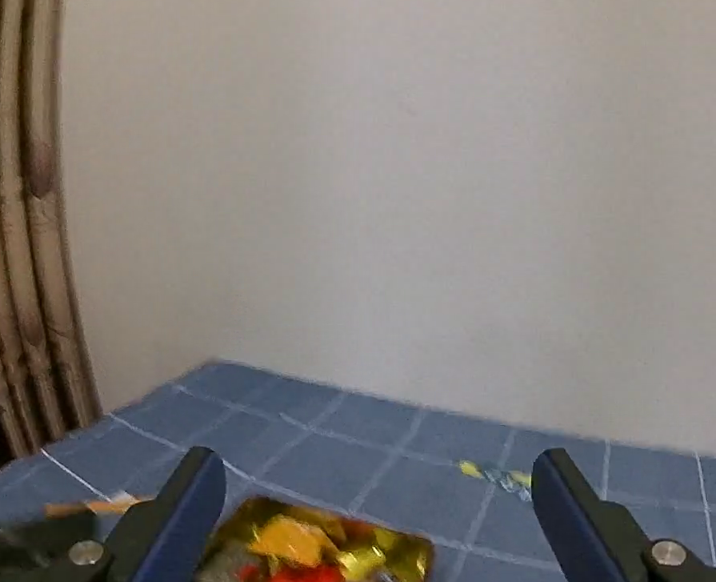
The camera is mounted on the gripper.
Which sits in front relative to the camera, the spot at pixel <360, 8> or the spot at pixel <338, 554>?
=> the spot at pixel <338, 554>
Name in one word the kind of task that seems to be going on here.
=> Sorting
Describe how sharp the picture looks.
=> The picture is soft and somewhat blurry, especially near the bottom left.
Which one's nearer, the spot at pixel <16, 201> or the spot at pixel <504, 292>?
=> the spot at pixel <504, 292>
What's the distance from my viewpoint to the spot seen at <426, 557>?
=> 35 cm
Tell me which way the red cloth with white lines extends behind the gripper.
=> The cloth with white lines is blue, not red, and it extends back towards the plain wall.
Is the spot at pixel <271, 174> or the spot at pixel <26, 132> the nearer one?
=> the spot at pixel <271, 174>
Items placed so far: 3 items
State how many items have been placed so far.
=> So far, 3 items have been placed.
